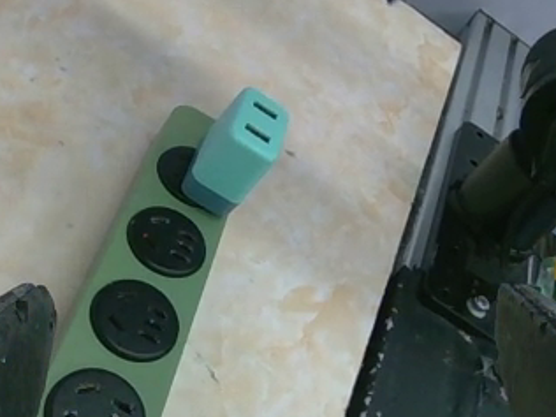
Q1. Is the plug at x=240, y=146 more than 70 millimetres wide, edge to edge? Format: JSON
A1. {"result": false}

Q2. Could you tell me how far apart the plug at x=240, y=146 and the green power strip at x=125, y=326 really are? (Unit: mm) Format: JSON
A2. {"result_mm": 89}

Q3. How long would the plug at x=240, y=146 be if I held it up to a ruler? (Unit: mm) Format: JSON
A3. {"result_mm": 58}

